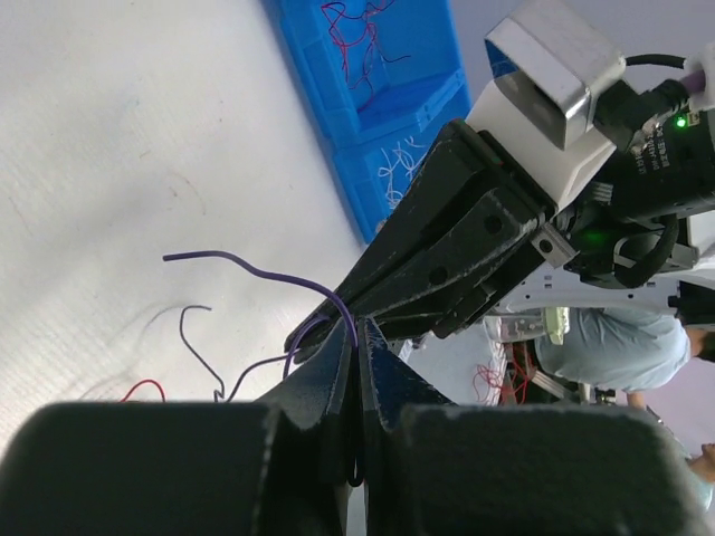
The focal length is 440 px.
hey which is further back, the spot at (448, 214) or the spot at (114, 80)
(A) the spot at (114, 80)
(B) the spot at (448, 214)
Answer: A
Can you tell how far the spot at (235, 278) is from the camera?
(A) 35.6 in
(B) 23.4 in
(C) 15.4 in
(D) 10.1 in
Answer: C
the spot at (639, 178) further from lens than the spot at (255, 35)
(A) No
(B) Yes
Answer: A
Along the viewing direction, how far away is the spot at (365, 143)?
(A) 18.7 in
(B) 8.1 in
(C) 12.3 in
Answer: A
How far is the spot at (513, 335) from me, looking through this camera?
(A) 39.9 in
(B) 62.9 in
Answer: A
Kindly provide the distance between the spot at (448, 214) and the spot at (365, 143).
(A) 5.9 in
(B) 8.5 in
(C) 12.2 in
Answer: C
